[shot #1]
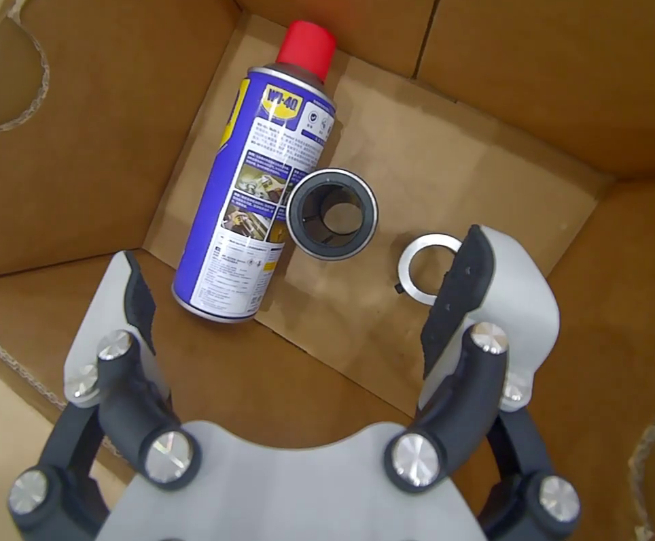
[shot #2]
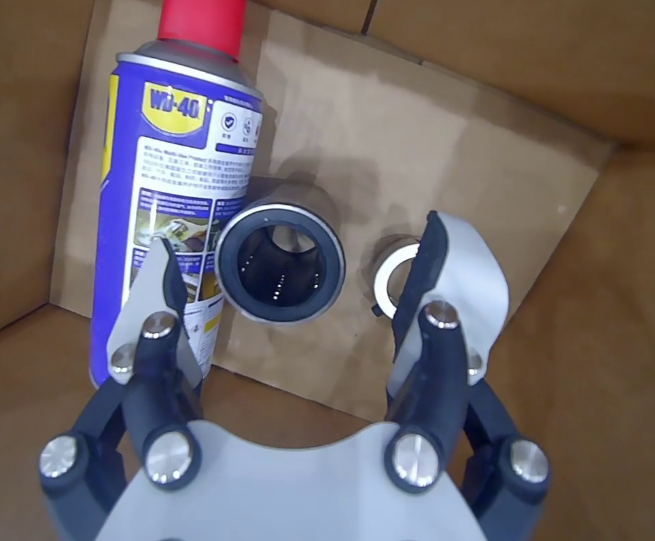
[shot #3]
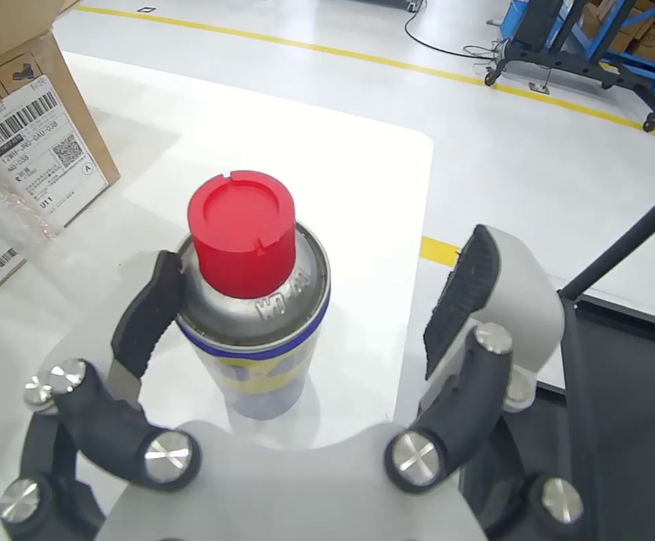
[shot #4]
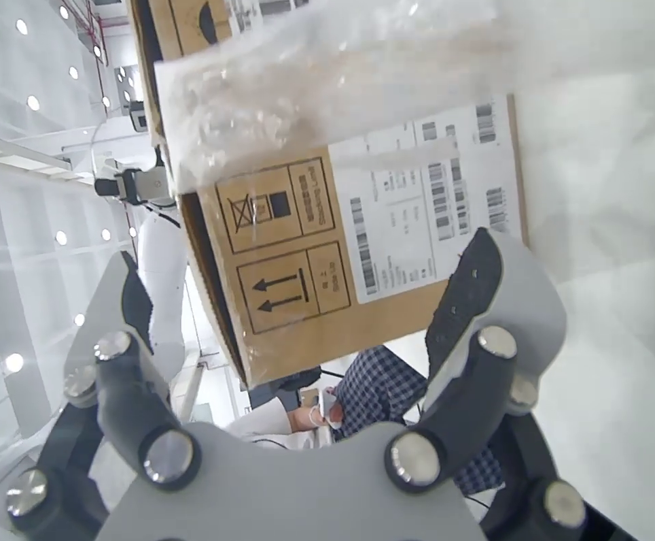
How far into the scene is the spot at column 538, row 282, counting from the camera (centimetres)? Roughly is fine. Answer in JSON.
{"result_cm": 8}
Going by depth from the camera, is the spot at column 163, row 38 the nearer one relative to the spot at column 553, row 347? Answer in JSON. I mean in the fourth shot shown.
{"result": false}
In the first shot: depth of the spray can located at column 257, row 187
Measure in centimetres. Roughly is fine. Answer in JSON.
{"result_cm": 18}
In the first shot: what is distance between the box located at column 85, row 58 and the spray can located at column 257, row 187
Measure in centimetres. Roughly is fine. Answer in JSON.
{"result_cm": 11}
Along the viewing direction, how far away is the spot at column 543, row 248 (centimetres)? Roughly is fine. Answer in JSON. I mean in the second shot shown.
{"result_cm": 19}
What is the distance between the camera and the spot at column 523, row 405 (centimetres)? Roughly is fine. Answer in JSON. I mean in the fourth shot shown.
{"result_cm": 8}
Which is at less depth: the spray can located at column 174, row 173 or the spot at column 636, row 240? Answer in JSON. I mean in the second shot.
{"result": "spray can located at column 174, row 173"}
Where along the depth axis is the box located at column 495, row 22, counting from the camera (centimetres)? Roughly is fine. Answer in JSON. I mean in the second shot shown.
{"result_cm": 10}
